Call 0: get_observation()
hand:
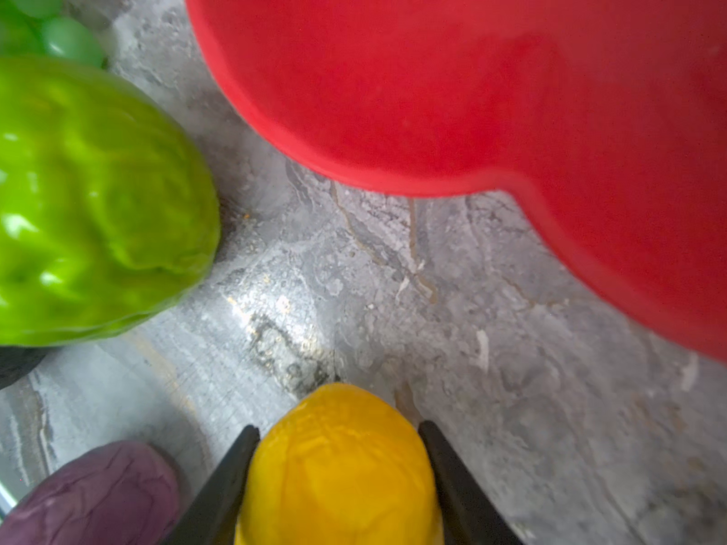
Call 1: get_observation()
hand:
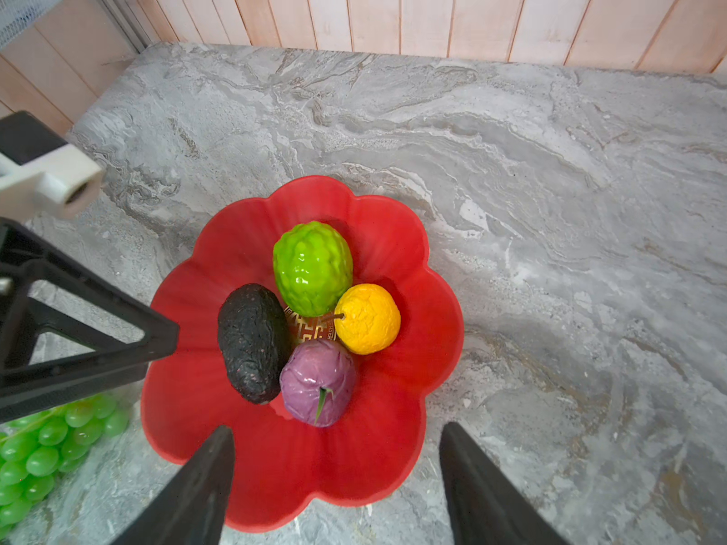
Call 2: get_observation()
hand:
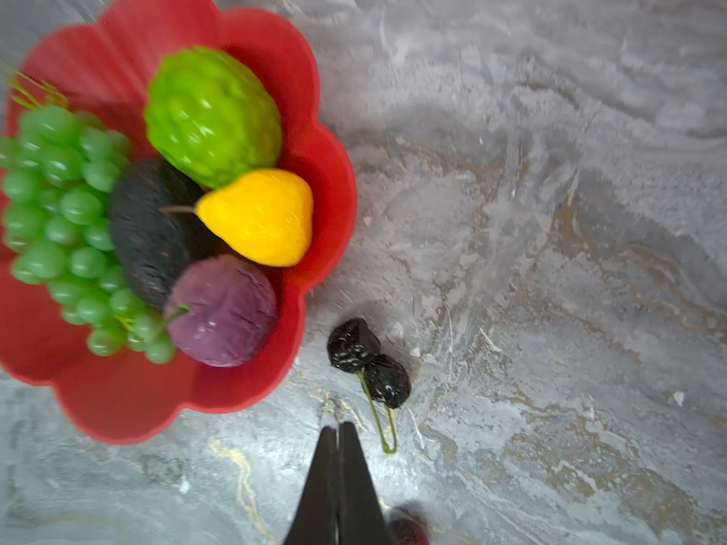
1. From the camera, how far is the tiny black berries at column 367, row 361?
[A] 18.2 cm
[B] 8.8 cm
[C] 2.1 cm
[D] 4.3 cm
A
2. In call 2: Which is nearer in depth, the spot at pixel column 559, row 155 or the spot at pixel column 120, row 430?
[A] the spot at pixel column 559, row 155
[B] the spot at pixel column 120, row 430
B
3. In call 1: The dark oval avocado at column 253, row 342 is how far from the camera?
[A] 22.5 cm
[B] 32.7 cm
A
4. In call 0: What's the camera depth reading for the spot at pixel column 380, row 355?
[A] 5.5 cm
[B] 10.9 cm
B
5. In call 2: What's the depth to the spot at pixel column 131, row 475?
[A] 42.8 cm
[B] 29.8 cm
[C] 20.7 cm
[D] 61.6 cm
C
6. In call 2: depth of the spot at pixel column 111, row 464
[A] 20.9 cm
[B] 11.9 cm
A
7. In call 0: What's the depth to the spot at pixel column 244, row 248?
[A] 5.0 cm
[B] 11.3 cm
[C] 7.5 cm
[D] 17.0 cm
B
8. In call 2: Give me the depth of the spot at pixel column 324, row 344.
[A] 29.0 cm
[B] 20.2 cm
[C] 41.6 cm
B
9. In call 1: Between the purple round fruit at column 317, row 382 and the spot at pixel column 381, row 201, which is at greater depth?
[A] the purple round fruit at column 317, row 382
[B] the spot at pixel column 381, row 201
B
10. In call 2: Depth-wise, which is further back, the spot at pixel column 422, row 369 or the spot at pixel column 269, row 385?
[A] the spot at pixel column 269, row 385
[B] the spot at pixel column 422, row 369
B
